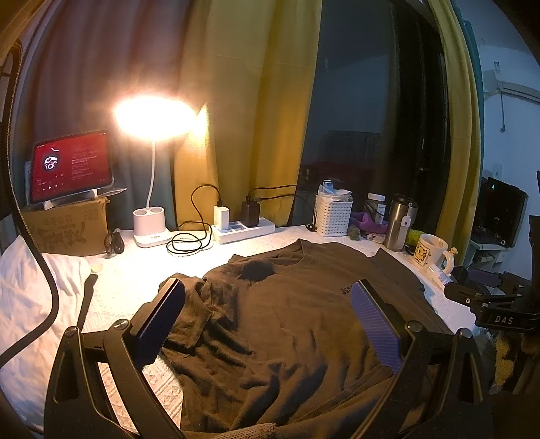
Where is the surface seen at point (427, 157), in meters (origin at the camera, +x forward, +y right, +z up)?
(0.840, 0.875, 0.360)

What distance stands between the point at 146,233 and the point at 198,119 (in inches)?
12.60

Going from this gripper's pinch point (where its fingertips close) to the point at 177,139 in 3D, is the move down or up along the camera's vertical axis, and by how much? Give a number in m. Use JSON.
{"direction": "up", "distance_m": 0.245}

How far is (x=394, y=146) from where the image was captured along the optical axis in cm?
100.3

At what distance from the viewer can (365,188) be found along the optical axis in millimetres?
940

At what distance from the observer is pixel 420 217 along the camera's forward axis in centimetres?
92.9

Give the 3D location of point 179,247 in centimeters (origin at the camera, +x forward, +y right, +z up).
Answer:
(48.3, -22.0, -5.8)

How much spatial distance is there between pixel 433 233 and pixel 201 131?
1130 millimetres

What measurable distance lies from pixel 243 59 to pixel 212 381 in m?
0.656

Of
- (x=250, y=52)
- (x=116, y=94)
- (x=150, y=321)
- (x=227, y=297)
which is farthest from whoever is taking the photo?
(x=250, y=52)

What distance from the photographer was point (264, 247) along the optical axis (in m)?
0.536

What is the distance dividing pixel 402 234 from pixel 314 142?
17.77 inches

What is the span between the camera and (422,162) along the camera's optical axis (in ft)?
2.811

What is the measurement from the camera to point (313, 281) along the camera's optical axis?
1.310 feet

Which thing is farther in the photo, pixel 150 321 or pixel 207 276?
pixel 207 276

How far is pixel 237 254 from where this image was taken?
0.458 meters

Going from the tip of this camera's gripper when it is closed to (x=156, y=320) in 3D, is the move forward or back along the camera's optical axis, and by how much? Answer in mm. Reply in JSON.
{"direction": "back", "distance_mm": 58}

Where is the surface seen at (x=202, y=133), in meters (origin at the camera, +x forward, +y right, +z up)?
(0.447, -0.156, 0.215)

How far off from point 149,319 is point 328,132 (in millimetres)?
826

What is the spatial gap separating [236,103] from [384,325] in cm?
54.9

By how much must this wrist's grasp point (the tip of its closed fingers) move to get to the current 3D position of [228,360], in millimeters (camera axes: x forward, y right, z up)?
(83, -47, -135)

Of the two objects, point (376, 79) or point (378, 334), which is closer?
point (378, 334)

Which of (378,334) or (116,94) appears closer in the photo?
(378,334)

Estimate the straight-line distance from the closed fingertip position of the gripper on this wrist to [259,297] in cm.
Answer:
23.6

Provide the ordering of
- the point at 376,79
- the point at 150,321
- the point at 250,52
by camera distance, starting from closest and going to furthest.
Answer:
the point at 150,321 → the point at 250,52 → the point at 376,79

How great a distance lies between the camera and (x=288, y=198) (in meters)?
0.624

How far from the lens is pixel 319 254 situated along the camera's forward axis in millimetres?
497
